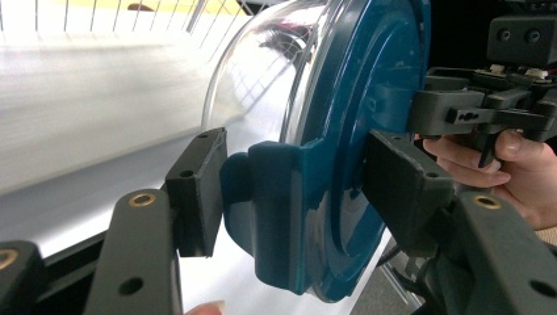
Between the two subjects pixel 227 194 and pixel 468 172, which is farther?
pixel 468 172

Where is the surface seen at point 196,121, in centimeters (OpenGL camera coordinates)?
(-10.0, 4.4, -34.7)

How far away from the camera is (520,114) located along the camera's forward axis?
0.497 ft

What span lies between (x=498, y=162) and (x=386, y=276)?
1.678 meters

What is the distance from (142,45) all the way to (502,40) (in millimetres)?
374

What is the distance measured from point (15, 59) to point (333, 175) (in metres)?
0.319

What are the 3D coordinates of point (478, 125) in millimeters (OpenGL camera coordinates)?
(120, 19, -170)

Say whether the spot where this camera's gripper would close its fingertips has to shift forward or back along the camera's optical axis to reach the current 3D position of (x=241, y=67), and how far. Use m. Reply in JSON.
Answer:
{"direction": "forward", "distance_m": 0.029}

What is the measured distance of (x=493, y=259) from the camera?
5.3 centimetres

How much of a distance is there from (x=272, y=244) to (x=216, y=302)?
21.0 centimetres

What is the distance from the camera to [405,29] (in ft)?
0.426

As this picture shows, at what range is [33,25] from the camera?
0.937 ft

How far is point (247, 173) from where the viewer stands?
0.095 metres

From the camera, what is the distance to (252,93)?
0.413 ft

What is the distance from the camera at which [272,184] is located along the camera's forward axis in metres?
0.089

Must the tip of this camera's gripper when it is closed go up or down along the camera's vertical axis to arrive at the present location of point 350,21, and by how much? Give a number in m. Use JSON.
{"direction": "up", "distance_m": 0.040}

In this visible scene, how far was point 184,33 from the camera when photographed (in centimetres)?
42.1

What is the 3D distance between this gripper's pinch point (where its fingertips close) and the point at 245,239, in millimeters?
43

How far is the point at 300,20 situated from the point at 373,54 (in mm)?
36

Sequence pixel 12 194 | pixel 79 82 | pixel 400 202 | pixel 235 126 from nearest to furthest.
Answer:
1. pixel 400 202
2. pixel 235 126
3. pixel 12 194
4. pixel 79 82

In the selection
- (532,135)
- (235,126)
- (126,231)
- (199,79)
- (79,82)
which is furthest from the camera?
(199,79)

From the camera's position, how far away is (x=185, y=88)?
36.4 cm

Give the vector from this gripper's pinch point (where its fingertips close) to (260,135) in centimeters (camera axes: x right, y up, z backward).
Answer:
(-1.2, 0.4, -0.9)

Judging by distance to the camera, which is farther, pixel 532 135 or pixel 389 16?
pixel 532 135

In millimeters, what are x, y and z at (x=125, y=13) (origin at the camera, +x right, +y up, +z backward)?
(-198, 186, -365)

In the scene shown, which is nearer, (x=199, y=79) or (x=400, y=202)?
(x=400, y=202)

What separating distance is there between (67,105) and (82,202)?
0.310 feet
